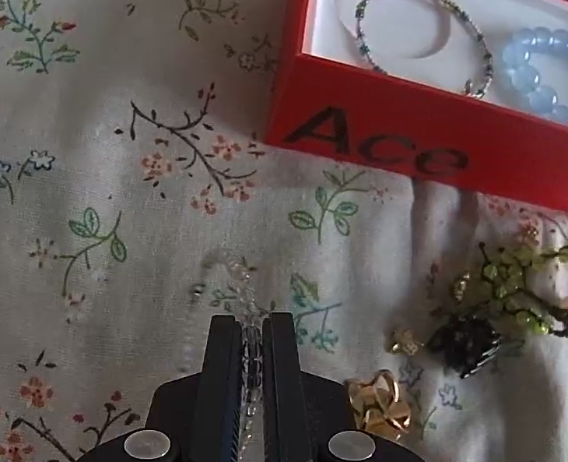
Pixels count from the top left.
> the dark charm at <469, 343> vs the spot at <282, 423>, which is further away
the dark charm at <469, 343>
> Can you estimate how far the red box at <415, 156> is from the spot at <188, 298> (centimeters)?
10.1 centimeters
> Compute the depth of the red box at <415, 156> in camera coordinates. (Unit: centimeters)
21.8 centimeters
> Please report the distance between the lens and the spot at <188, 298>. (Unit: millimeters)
191 millimeters
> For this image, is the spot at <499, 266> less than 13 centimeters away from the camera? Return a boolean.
false
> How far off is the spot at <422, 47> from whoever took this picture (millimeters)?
216 millimeters
